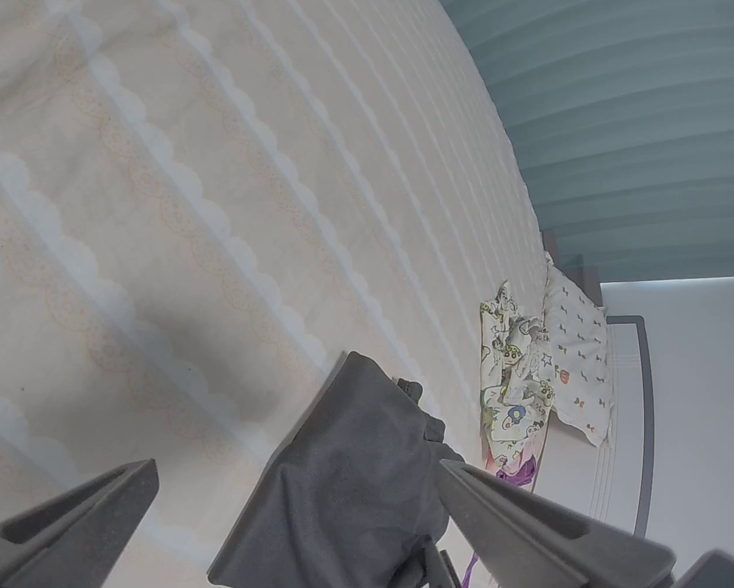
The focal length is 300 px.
more remote of the spot at (254, 224) and the spot at (448, 311) ... spot at (448, 311)
more remote of the spot at (285, 52) and the spot at (185, 525) ... spot at (285, 52)
more remote of the spot at (417, 339) and the spot at (242, 460) ... spot at (417, 339)
measured depth of the spot at (324, 165) (m) ... 0.246
